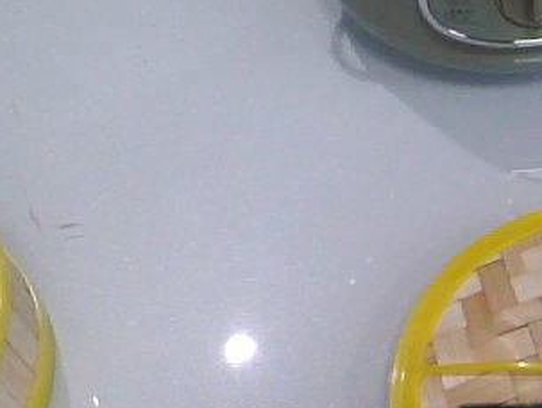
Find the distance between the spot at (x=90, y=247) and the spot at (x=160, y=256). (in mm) 41 mm
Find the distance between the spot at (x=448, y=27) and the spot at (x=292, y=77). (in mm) 119 mm
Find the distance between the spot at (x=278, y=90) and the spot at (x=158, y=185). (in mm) 98 mm
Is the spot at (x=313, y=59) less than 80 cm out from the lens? Yes
